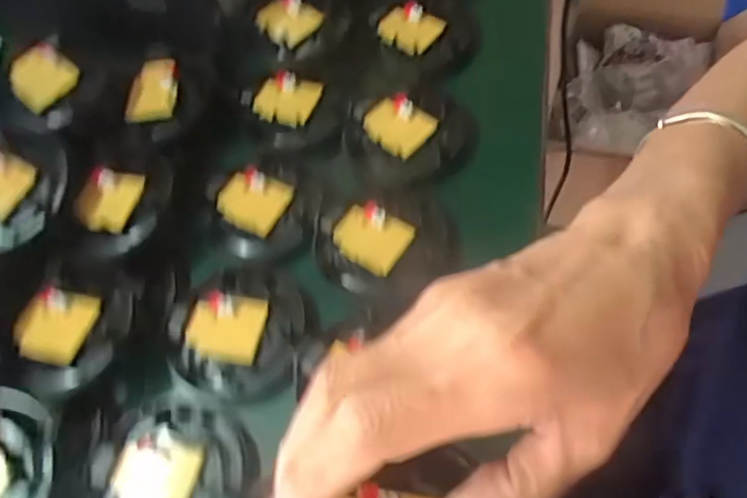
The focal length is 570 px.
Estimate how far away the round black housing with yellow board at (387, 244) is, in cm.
30.0
